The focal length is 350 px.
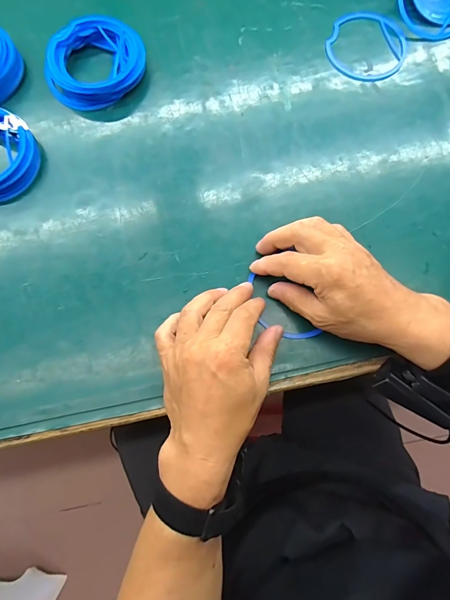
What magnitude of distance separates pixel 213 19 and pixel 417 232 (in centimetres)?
34.8

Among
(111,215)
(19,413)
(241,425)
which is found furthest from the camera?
(111,215)

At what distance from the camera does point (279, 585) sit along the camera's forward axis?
0.993 feet

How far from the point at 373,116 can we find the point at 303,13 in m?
0.16

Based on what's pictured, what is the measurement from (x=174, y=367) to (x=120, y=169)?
0.23 m

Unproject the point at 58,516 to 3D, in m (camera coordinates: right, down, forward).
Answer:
(-0.476, 0.619, 0.998)

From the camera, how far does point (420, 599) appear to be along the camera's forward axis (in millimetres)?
252

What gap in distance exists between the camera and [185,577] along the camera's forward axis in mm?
264

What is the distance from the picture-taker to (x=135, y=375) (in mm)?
330

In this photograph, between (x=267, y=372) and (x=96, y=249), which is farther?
(x=96, y=249)

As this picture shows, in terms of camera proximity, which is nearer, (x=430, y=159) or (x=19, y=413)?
(x=19, y=413)

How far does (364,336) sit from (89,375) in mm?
254

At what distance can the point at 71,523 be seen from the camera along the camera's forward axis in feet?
3.28

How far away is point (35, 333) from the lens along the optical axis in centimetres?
34.2

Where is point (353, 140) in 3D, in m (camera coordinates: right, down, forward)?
(0.142, -0.176, 0.385)

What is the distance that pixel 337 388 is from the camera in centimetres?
55.2

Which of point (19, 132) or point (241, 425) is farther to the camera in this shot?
point (19, 132)

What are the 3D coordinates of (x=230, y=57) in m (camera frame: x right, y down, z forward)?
(0.006, -0.282, 0.408)

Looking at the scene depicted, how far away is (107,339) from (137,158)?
0.650ft

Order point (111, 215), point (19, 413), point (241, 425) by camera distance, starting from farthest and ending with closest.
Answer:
point (111, 215)
point (19, 413)
point (241, 425)

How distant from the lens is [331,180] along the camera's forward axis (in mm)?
375

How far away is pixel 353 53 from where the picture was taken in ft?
1.34

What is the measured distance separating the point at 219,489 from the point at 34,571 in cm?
100.0
